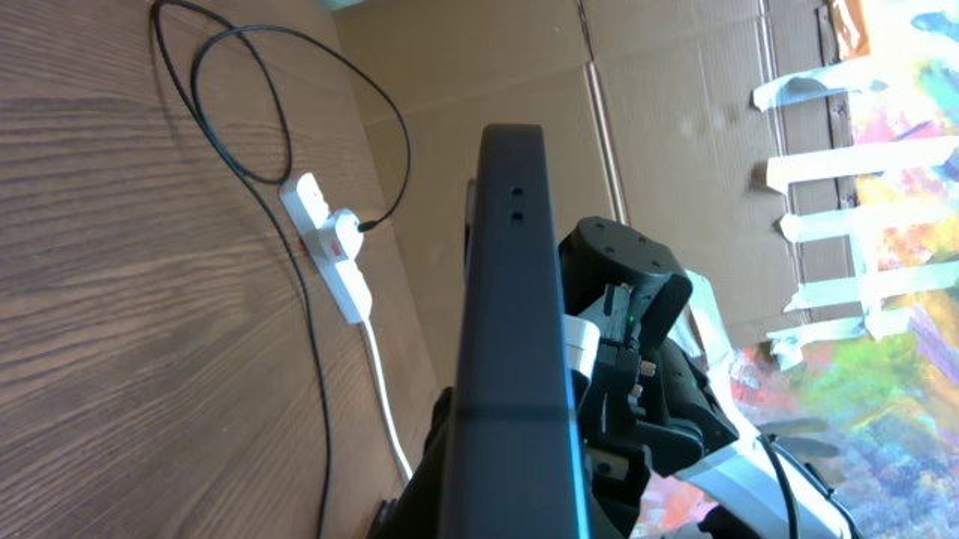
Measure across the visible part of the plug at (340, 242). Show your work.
Physical span ≈ 6.3 cm
Endpoints: (312, 257), (359, 232)
Apparent span = √((359 - 312)² + (257 - 232)²) = 53 px
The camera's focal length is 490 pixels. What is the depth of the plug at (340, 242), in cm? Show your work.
Depth = focal length × physical span / apparent span = 490 × 6.3 / 53 = 58.2 cm
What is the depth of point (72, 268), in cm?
28.9
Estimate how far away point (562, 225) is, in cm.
95.0
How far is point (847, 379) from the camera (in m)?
0.977
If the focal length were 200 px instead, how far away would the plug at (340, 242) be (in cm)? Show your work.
Depth = focal length × physical span / apparent span = 200 × 6.3 / 53 = 23.8 cm
